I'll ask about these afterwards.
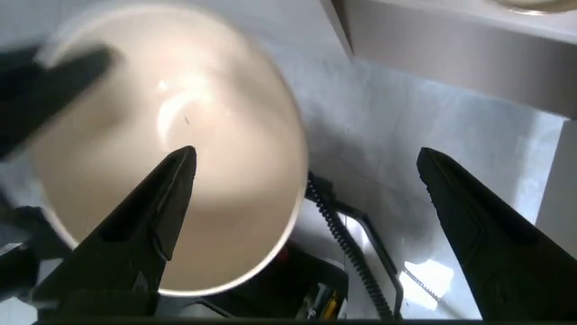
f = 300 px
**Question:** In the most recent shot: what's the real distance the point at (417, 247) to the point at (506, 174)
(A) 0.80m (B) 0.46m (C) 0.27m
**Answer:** (C)

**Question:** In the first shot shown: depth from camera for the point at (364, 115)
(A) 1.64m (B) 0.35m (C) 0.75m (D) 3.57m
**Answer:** (C)

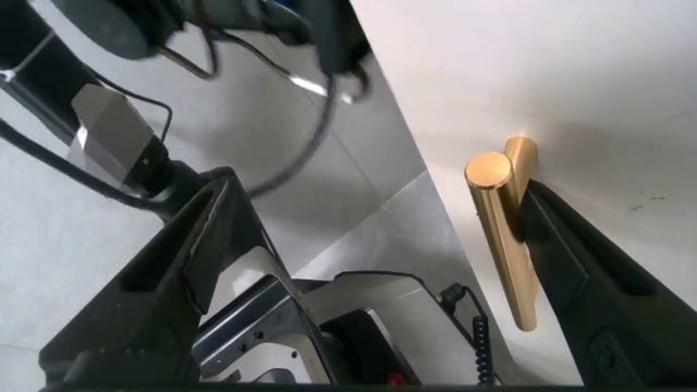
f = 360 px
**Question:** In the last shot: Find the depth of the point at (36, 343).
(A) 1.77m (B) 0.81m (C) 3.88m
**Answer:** (B)

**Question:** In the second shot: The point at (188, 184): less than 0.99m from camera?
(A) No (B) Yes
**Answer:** (B)

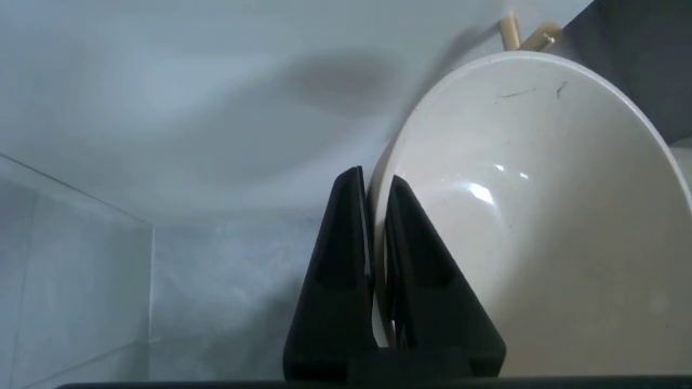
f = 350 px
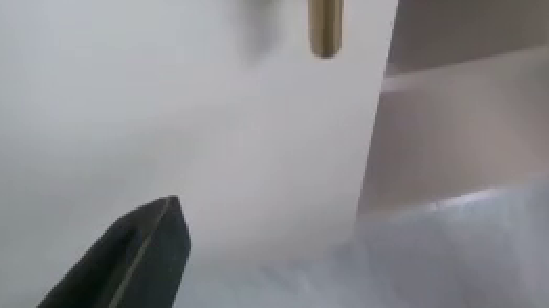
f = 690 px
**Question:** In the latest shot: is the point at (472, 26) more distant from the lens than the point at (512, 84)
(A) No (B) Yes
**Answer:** (A)

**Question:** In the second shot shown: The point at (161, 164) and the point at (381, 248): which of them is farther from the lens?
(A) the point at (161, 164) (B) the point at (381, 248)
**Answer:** (B)

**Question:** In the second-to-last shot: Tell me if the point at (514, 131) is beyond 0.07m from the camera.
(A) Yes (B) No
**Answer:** (A)

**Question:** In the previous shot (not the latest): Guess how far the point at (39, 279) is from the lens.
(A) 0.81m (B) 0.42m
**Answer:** (B)

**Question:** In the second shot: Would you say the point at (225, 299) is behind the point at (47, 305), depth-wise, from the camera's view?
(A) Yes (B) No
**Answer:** (B)

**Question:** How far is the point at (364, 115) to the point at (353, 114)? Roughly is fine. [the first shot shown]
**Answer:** 0.03m

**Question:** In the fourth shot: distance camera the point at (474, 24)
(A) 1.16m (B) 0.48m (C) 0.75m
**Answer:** (B)

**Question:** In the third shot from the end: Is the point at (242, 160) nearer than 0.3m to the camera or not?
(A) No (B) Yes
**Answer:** (A)

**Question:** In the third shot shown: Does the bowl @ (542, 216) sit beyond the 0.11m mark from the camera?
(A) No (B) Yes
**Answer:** (B)

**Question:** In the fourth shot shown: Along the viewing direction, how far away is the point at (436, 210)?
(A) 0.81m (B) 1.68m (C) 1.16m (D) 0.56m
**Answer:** (A)

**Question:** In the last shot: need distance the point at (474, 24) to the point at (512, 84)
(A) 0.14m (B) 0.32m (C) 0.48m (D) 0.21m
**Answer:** (B)

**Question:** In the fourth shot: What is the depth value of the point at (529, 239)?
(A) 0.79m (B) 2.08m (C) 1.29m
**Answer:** (A)

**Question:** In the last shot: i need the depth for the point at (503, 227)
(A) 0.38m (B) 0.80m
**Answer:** (B)

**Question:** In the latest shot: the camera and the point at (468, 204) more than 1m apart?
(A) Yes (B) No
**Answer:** (B)

